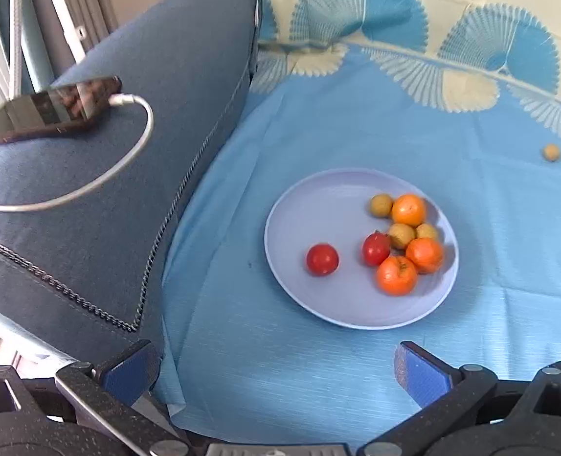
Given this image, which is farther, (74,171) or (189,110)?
(189,110)

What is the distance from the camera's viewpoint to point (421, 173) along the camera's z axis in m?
0.442

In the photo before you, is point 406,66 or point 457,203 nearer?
point 457,203

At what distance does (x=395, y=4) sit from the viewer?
21.44 inches

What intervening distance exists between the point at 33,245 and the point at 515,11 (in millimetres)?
798

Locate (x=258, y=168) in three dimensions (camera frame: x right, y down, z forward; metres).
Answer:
(-0.027, -0.076, 0.454)

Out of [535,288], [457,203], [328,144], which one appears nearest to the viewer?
[535,288]

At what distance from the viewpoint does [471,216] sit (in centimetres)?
39.6

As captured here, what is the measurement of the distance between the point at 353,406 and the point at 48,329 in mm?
246

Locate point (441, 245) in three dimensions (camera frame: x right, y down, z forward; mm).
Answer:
(167, 16, 351)

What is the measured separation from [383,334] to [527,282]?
186 mm

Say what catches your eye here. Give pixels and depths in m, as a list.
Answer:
- phone (49, 110): 0.277 m
- small yellow-green fruit (551, 153): 0.444 m
- pale blue plate (338, 301): 0.331 m

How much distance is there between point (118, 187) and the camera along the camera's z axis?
278 millimetres

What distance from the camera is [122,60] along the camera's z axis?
1.154 feet

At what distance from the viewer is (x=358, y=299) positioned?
1.086ft

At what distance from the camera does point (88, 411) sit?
0.067m

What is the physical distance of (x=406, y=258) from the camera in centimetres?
34.0

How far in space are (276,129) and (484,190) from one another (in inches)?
11.54
